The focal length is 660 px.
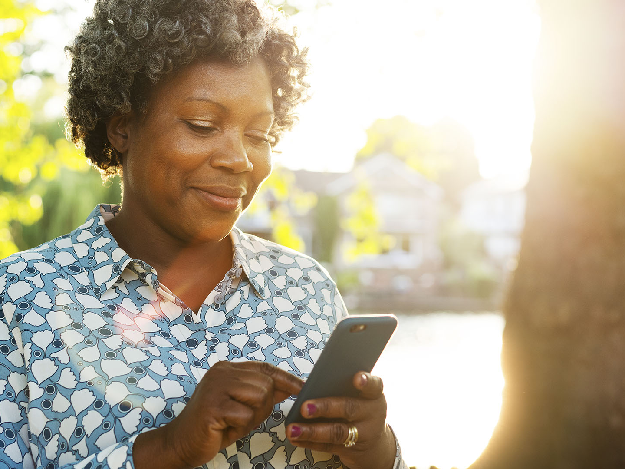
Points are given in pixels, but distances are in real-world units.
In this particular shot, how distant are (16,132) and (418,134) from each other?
5866 millimetres

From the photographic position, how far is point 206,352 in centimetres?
166

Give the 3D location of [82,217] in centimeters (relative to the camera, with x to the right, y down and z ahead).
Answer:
(-734, -55, 2095)

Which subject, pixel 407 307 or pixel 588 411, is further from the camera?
pixel 407 307

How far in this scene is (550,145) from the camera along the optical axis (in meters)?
4.43

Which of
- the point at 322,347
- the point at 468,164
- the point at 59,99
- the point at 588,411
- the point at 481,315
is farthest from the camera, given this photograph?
the point at 468,164

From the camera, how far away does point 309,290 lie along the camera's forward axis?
6.58 feet

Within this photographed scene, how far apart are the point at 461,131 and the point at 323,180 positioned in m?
20.7

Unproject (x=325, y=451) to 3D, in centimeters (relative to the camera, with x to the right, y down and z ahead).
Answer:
(3, 51, 154)

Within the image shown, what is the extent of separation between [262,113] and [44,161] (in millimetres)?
6092

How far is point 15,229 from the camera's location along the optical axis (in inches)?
830

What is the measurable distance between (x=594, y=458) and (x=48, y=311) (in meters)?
3.81

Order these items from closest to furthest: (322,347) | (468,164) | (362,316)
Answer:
(362,316) → (322,347) → (468,164)

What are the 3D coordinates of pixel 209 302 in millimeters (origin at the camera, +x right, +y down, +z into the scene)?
(-278, 185, 1783)

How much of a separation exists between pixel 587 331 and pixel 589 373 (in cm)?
26

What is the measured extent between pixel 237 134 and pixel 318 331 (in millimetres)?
602

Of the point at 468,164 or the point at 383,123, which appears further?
the point at 468,164

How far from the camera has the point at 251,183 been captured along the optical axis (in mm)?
1865

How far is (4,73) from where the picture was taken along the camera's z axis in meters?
5.93

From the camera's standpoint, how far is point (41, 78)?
1806 centimetres

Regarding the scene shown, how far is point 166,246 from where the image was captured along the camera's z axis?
1854mm

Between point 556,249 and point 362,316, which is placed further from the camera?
point 556,249

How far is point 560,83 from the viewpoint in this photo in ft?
14.3
